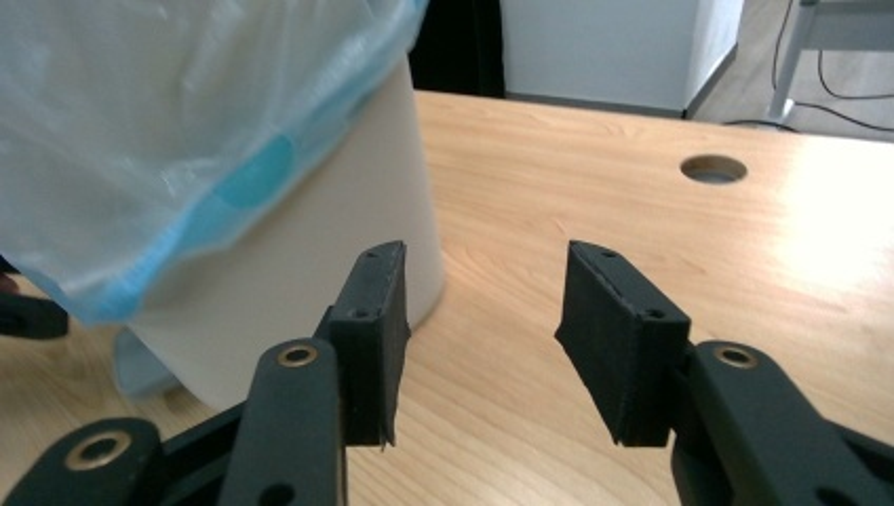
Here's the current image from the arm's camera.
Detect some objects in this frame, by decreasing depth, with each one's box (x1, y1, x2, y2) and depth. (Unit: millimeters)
gray cabinet: [502, 0, 742, 116]; 1624 mm
white trash bin: [129, 61, 443, 409]; 209 mm
clear plastic bag: [0, 0, 426, 323]; 154 mm

